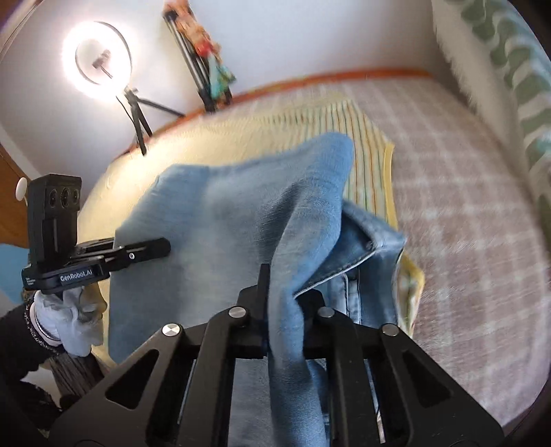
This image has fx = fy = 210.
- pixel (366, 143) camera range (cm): 24
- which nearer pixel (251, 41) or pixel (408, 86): pixel (408, 86)
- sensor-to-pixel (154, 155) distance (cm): 46
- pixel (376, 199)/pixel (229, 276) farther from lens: pixel (376, 199)
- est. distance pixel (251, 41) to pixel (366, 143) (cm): 37
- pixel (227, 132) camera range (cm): 38
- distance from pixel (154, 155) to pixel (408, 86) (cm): 60
